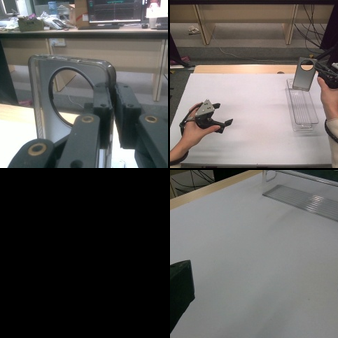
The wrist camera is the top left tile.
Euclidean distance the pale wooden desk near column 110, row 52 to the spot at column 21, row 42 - 1.02m
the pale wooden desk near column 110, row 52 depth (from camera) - 1.56m
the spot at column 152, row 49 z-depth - 1.42m
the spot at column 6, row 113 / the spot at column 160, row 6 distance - 1.66m
